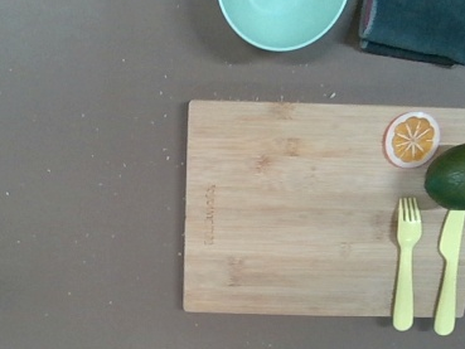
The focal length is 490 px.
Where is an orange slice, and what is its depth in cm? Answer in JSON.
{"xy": [412, 135], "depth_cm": 49.9}
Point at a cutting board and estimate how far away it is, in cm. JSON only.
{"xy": [295, 189], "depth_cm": 52.1}
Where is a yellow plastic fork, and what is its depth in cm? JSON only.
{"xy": [410, 223], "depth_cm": 51.9}
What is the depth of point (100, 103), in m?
0.51
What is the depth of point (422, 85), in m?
0.50
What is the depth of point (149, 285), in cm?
57.3
